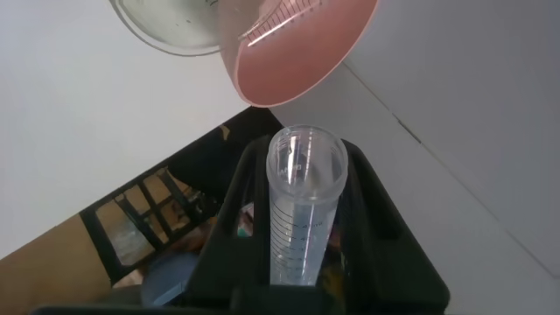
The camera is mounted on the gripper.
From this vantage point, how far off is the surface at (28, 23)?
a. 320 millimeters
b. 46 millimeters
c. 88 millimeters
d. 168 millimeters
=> d
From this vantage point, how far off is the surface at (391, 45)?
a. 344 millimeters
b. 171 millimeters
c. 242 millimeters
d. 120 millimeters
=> a
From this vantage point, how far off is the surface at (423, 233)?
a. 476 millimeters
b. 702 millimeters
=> a
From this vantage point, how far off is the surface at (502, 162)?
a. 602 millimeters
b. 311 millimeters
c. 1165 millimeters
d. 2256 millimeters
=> b
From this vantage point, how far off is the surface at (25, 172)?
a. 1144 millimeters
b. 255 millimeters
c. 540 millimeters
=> b
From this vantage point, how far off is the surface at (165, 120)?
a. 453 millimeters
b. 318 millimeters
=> b
